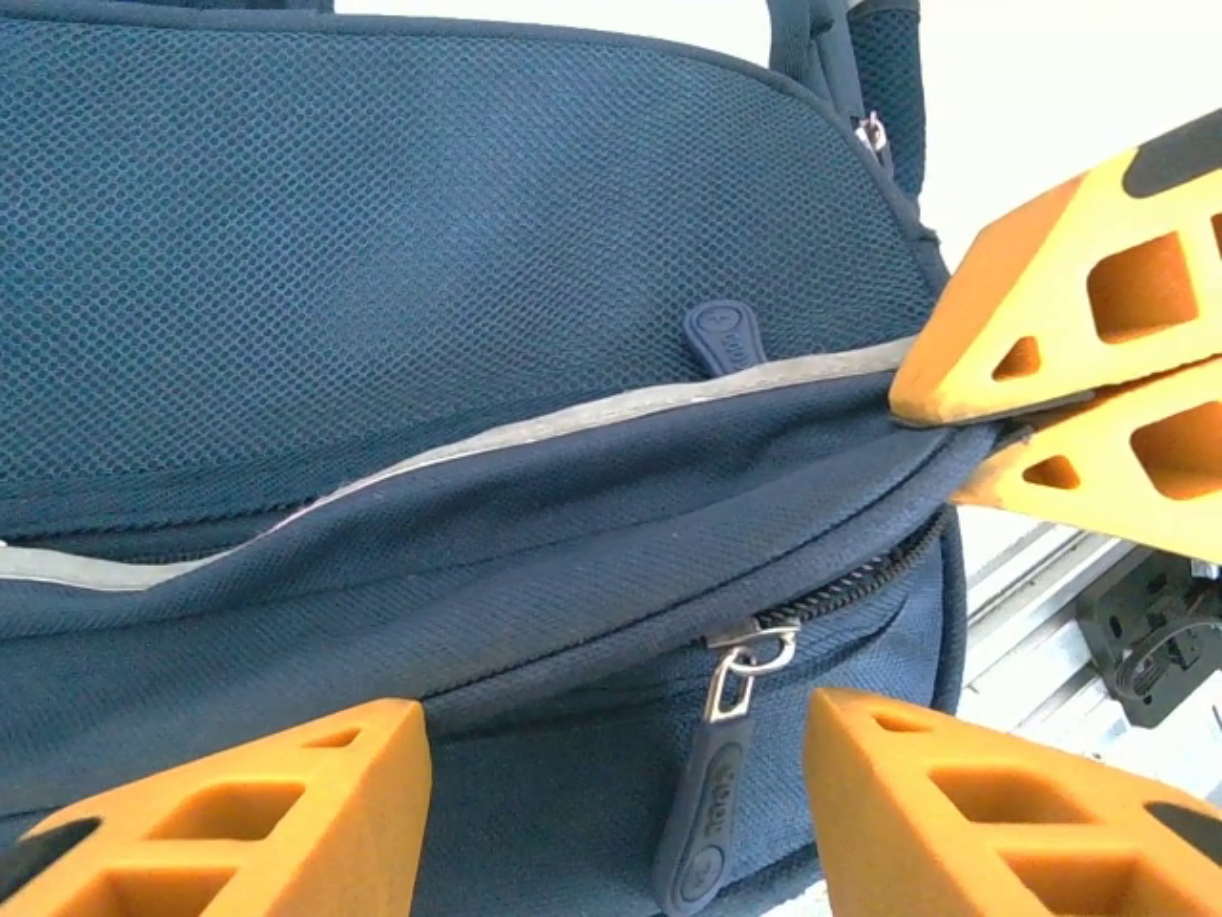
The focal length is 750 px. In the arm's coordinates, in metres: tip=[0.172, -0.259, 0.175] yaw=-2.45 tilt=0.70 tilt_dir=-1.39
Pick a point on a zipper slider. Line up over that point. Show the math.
Zipper slider: pixel (697, 835)
Spot straight below the gripper: (566, 706)
Error right in the image ≈ 0.020 m
Error up in the image ≈ -0.021 m
Image right, in the arm's axes = (cos(yaw), sin(yaw)) = (cos(-2.45), sin(-2.45)) = (-0.770, -0.638)
Image up, in the arm's axes = (-sin(yaw), cos(yaw)) = (0.638, -0.770)
Move = error right × image right + error up × image up = 0.020 × (-0.770, -0.638) + (-0.021) × (0.638, -0.770) = (-0.029, 0.003) m
New position = tip + move = (0.172, -0.259) + (-0.029, 0.003) = (0.143, -0.256) m
Length of the move = √((-0.029)² + 0.003²) = 0.029 m
Lined up to begin with (within 0.02 m)? 0.029 ≥ 0.02, so no
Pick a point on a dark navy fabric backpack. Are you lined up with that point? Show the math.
Dark navy fabric backpack: pixel (447, 358)
Spot straight below the gripper: (566, 706)
Error right in the image ≈ -0.017 m
Error up in the image ≈ 0.056 m
Image right, in the arm's axes = (cos(yaw), sin(yaw)) = (cos(-2.45), sin(-2.45)) = (-0.770, -0.638)
Image up, in the arm's axes = (-sin(yaw), cos(yaw)) = (0.638, -0.770)
Move = error right × image right + error up × image up = -0.017 × (-0.770, -0.638) + 0.056 × (0.638, -0.770) = (0.049, -0.032) m
New position = tip + move = (0.172, -0.259) + (0.049, -0.032) = (0.221, -0.291) m
Length of the move = √(0.049² + (-0.032)²) = 0.059 m
Lined up (within 0.02 m)? 0.059 ≥ 0.02, so no
